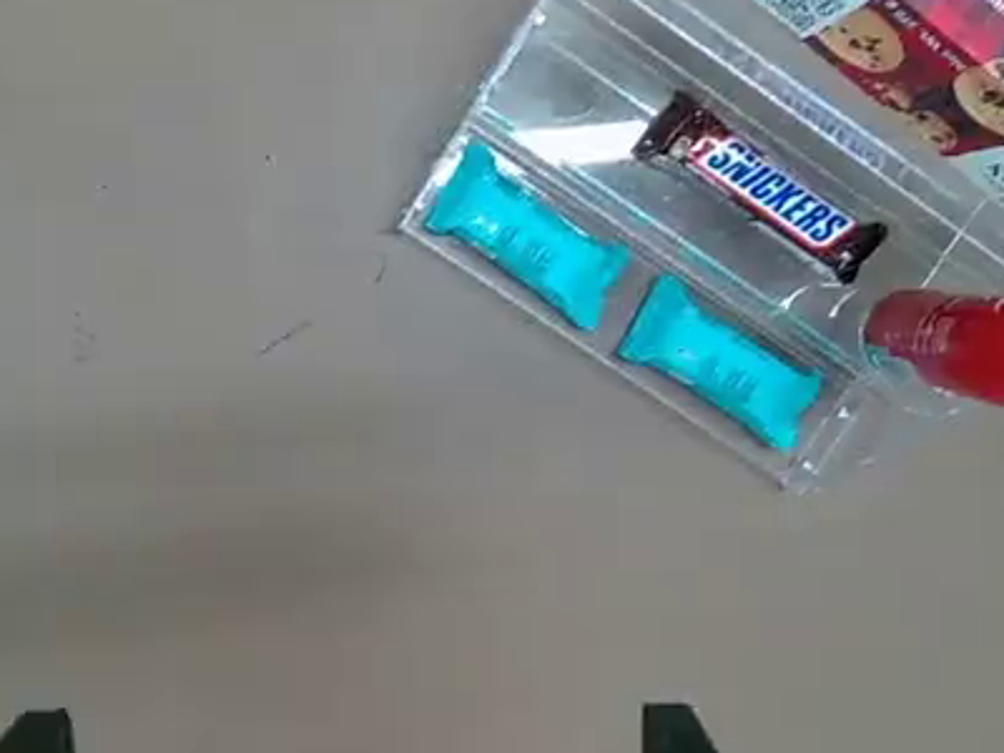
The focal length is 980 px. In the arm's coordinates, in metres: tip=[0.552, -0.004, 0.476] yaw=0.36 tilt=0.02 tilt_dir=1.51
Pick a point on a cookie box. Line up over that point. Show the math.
Cookie box: pixel (982, 28)
Spot straight below the gripper: (402, 386)
Gap right in the picture: about 0.231 m
Gap up in the picture: about 0.164 m
Picture right, in the arm's axes = (cos(yaw), sin(yaw)) = (cos(0.36), sin(0.36)) = (0.936, 0.352)
Picture up, in the arm's axes = (-sin(yaw), cos(yaw)) = (-0.352, 0.936)
Move = gap right * picture right + gap up * picture up = 0.231 * (0.936, 0.352) + 0.164 * (-0.352, 0.936) = (0.158, 0.235) m
Target = tip + move = (0.552, -0.004) + (0.158, 0.235) = (0.710, 0.231) m
Length of the move = sqrt(0.158^2 + 0.235^2) = 0.283 m
Lined up already (within 0.02 m)? 0.283 >= 0.02, so no
